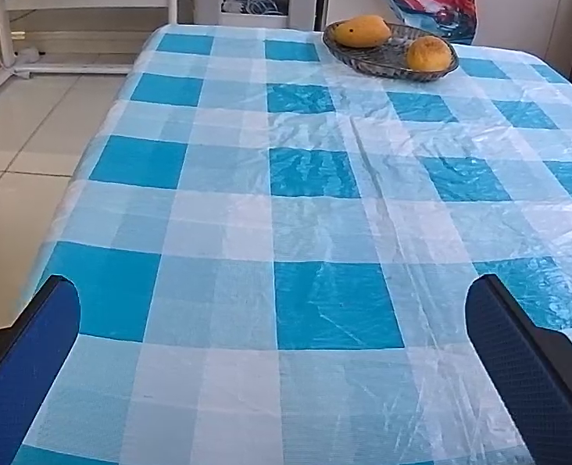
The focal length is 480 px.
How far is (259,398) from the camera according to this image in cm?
18.2

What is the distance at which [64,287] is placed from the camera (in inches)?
4.04

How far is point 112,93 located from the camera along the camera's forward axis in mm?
1358

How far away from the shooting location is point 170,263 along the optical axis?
0.236 meters

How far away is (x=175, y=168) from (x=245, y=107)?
0.346ft

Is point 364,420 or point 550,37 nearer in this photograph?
point 364,420

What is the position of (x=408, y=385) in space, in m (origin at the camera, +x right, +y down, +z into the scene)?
(0.051, 0.066, 0.191)

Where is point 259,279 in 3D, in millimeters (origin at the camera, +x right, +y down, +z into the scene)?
(-13, 23, 235)

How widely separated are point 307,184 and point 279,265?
7.6 centimetres

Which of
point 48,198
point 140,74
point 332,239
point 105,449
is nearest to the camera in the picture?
point 105,449

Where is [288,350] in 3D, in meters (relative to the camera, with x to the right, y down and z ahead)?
(0.001, 0.051, 0.203)

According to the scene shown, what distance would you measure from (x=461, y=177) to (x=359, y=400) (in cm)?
20.0

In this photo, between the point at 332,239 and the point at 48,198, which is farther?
the point at 48,198

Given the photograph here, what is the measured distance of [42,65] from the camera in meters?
1.403

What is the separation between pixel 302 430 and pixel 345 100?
0.994ft

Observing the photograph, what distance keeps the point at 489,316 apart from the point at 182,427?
0.119m

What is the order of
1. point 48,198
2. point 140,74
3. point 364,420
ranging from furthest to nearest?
point 48,198 → point 140,74 → point 364,420

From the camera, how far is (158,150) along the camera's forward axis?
31.6 cm

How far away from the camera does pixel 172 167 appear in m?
0.301

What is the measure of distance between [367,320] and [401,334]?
17 millimetres

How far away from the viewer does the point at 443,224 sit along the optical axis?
282 millimetres

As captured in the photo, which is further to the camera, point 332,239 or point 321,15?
point 321,15

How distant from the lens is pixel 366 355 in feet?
0.668
